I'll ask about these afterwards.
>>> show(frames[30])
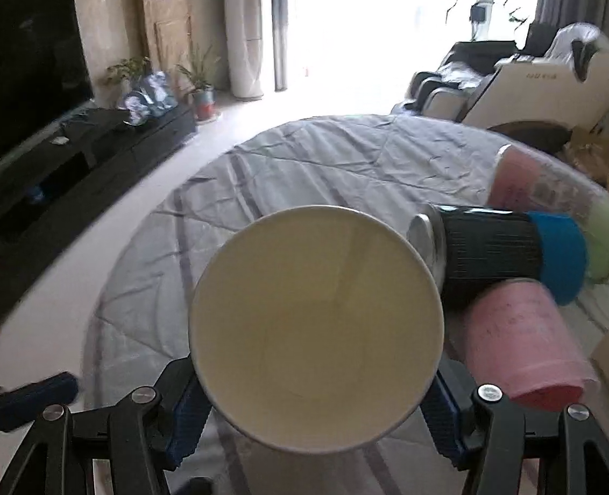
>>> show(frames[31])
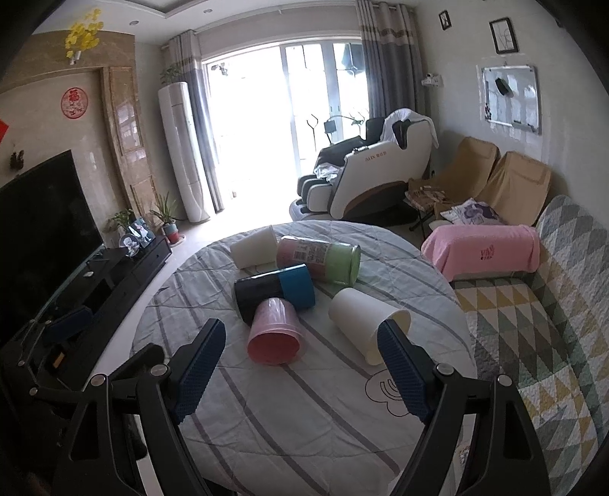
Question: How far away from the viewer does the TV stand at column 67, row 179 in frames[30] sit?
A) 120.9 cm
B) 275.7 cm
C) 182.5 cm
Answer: A)

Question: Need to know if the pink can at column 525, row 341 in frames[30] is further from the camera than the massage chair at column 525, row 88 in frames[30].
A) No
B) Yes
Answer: A)

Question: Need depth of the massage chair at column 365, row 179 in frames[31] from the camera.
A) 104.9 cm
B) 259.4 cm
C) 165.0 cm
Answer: C)

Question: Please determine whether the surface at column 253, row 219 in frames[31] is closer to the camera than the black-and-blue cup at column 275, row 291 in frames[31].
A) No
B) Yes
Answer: A)

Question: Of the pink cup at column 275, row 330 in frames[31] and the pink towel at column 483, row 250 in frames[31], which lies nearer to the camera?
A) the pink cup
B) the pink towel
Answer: A)

